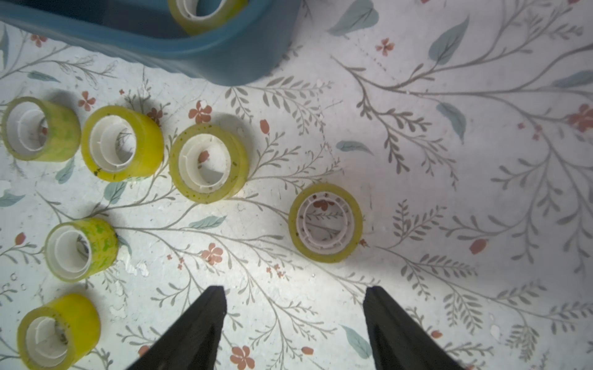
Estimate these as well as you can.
<question>Would a move to the left bring the gripper in line with the yellow roll at pixel <122, 136>? Write 1 for yes and 0 for no.</question>
<answer>1</answer>
<question>Would a move to the left bring the gripper in line with the dark teal storage box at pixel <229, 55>? Write 1 for yes and 0 for no.</question>
<answer>1</answer>
<question>Along the line the hand is pointing, how far ahead of the fingertips does the yellow roll at pixel <122, 136> lie? A rough figure will do.</question>
<answer>9 cm.</answer>
<question>How much does the wrist need to advance for the fingertips to be even with the dark teal storage box? A rough figure will do.</question>
<answer>4 cm.</answer>
<question>As viewed from the wrist camera, by how much is the dark teal storage box above or below the gripper's line? A rough figure will do.</question>
<answer>9 cm up.</answer>
